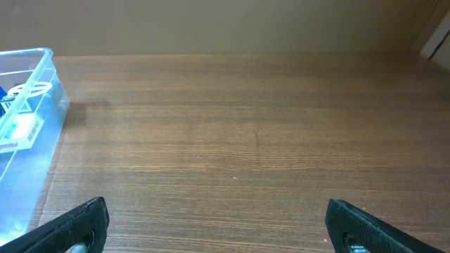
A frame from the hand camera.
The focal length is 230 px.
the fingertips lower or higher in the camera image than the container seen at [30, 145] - lower
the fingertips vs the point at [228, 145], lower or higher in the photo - lower
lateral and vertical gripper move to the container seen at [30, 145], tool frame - 23.8 centimetres left, 6.6 centimetres down
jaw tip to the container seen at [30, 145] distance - 29.9 centimetres
